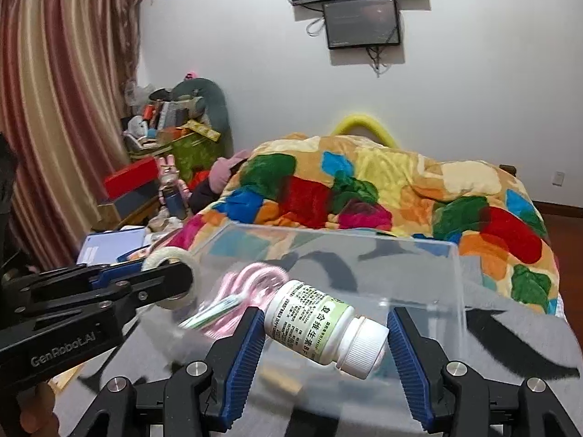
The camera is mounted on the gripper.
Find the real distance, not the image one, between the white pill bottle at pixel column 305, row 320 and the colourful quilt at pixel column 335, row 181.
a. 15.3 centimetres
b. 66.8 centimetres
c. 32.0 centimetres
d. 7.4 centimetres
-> b. 66.8 centimetres
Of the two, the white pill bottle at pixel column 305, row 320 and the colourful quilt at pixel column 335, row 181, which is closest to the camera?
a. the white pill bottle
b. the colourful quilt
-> a. the white pill bottle
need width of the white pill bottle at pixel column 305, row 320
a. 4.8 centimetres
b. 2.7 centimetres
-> b. 2.7 centimetres
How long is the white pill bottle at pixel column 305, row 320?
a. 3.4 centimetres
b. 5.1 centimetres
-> b. 5.1 centimetres
